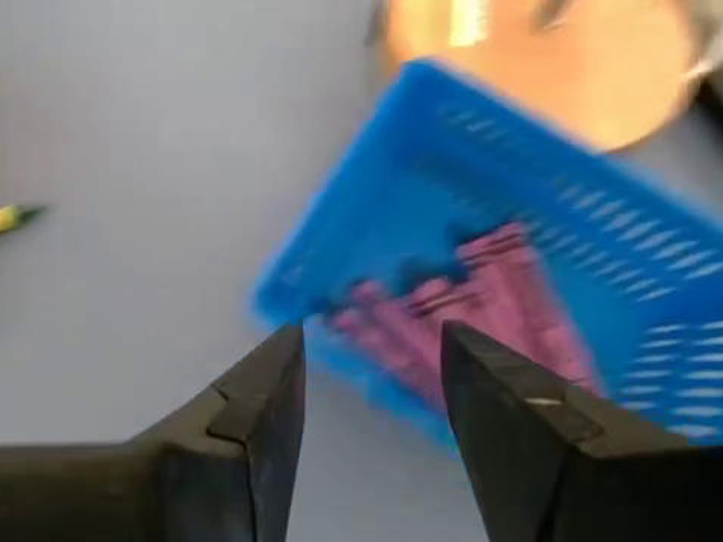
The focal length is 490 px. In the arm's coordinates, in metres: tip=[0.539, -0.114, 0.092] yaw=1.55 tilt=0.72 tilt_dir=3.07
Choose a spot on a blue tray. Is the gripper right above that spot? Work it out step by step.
Blue tray: at (677, 292)
Going straight down, the gripper lands at: (356, 376)
Gap right in the image ≈ 0.131 m
Gap up in the image ≈ 0.039 m
Image right, in the arm's axes = (cos(yaw), sin(yaw)) = (cos(1.55), sin(1.55)) = (0.021, 1.000)
Image up, in the arm's axes = (-sin(yaw), cos(yaw)) = (-1.000, 0.021)
Move = gap right * image right + gap up * image up = 0.131 * (0.021, 1.000) + 0.039 * (-1.000, 0.021) = (-0.036, 0.132) m
New position = tip + move = (0.539, -0.114) + (-0.036, 0.132) = (0.503, 0.018) m
Length of the move = sqrt((-0.036)^2 + 0.132^2) = 0.137 m
Lined up (within 0.02 m)? 0.137 >= 0.02, so no
